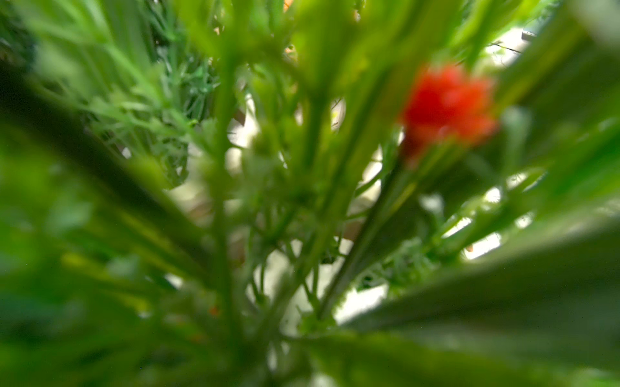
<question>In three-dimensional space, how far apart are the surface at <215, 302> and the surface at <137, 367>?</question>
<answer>Around 1.8 inches.</answer>
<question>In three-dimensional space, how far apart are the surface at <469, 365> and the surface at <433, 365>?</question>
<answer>Around 0.7 inches.</answer>
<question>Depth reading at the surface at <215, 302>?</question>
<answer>Around 4.7 inches.</answer>
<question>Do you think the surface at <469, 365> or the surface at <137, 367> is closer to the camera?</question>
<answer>The surface at <469, 365>.</answer>
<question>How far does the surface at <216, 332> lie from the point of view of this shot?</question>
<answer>Around 5.0 inches.</answer>
